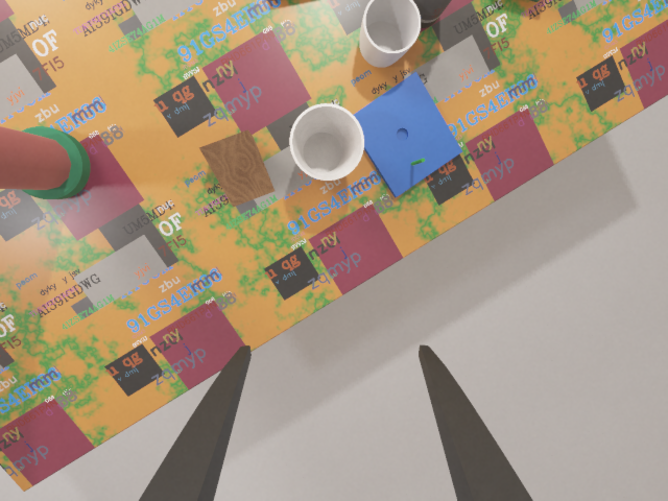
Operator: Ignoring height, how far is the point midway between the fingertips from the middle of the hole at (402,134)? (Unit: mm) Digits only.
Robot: 199
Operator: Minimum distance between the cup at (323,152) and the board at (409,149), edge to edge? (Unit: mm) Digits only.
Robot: 20
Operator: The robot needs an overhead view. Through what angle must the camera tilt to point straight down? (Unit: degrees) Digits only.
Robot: 9
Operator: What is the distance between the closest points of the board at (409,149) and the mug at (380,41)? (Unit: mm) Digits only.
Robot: 25
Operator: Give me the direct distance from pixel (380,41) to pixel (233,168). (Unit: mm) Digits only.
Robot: 262
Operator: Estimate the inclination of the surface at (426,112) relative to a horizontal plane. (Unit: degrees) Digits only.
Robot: 0
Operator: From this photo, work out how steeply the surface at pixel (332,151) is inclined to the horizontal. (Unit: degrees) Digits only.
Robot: 0
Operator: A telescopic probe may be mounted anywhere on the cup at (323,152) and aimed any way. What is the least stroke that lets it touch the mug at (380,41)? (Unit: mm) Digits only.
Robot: 90
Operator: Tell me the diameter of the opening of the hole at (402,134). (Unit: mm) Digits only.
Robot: 17
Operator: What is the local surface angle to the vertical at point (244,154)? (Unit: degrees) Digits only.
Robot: 53
